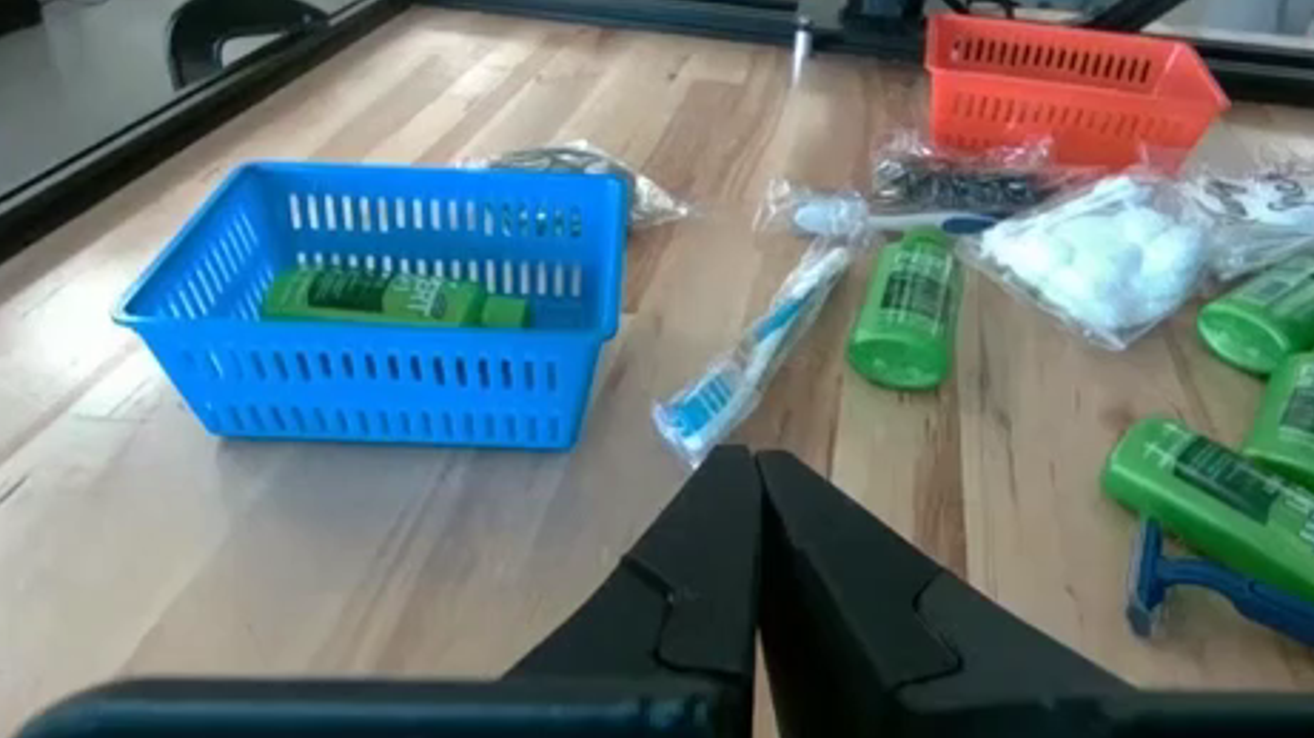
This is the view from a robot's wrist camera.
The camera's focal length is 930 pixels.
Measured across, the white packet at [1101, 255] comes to 8.4cm.
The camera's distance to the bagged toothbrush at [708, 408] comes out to 32.5cm.
